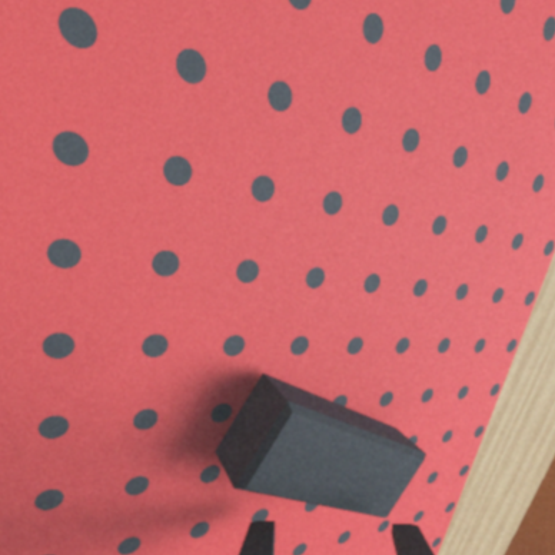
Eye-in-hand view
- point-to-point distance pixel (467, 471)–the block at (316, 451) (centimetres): 9.2
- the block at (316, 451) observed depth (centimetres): 8.9
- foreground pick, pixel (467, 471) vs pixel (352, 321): pixel (352, 321)
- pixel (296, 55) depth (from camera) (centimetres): 8.0
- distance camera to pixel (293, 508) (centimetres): 11.3
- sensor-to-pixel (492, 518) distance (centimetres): 17.4
